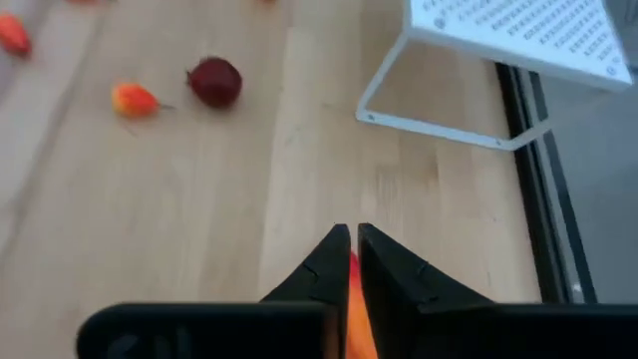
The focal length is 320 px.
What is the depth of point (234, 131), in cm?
32.2
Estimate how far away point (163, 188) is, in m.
0.285
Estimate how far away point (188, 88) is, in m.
0.325
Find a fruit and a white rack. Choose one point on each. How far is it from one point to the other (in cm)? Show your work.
Fruit: at (213, 81), depth ≈ 29.4 cm
White rack: at (550, 36), depth ≈ 28.1 cm
Difference in the image plane ≈ 30.2 cm
Depth difference = 29.4 - 28.1 = 1.3 cm
Distance = √(difference in the image plane² + depth difference²) = √(30.2² + 1.3²) = 30.2 cm
